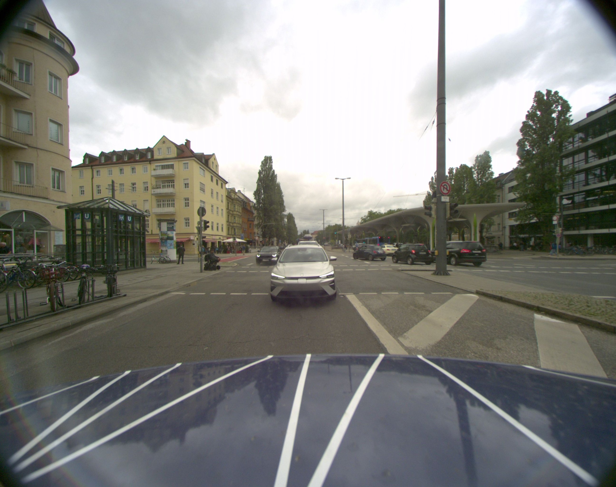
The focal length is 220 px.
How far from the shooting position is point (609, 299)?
5953mm

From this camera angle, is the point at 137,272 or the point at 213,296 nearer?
the point at 213,296

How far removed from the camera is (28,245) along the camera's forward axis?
16.5 m

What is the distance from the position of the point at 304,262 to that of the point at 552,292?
26.4ft

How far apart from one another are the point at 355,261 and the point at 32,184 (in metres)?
25.7

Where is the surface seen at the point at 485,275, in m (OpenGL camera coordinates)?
(8.75, -1.44, -10.70)

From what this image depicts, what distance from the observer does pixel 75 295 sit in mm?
6124

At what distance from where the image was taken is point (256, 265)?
1849 cm

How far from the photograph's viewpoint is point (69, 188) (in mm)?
18111

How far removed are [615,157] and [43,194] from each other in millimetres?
66966

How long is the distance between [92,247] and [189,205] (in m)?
35.3

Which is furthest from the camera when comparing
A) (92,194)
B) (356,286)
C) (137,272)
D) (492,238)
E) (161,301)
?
(492,238)

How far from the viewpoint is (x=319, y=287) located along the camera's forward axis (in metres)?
5.08

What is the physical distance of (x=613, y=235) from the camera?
36.0 meters

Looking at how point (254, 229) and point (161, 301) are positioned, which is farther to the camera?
point (254, 229)

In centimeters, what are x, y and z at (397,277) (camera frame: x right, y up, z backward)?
(412, -146, -1010)

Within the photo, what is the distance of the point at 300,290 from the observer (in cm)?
501

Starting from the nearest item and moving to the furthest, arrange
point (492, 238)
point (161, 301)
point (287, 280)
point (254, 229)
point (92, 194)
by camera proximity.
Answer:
point (287, 280) → point (161, 301) → point (92, 194) → point (492, 238) → point (254, 229)

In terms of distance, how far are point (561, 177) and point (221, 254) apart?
58.6 m

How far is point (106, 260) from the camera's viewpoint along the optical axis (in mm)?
10841

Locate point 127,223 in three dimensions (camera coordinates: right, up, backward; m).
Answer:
(-10.05, 1.24, -11.99)

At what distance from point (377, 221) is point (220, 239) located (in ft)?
115

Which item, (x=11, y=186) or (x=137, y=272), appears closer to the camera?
(x=137, y=272)
